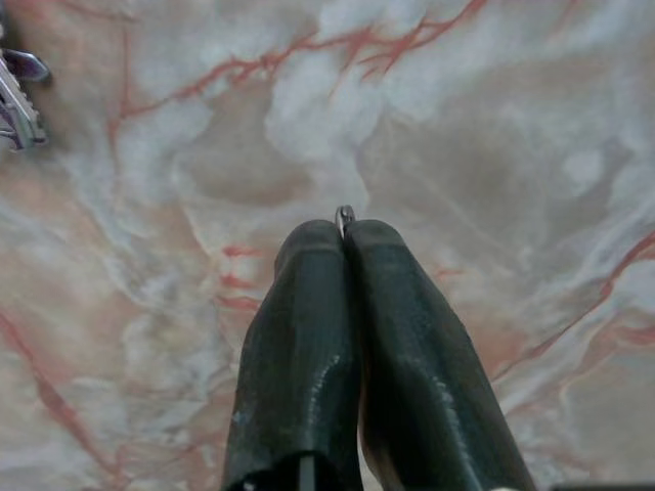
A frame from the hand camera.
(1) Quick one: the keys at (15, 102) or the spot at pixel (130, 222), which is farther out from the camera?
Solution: The spot at pixel (130, 222).
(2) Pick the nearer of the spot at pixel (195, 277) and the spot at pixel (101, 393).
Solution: The spot at pixel (195, 277).
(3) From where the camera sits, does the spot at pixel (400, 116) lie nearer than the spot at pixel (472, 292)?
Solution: Yes.
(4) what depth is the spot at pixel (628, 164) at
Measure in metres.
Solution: 0.226 metres.
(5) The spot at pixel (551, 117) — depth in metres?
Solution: 0.208 metres.
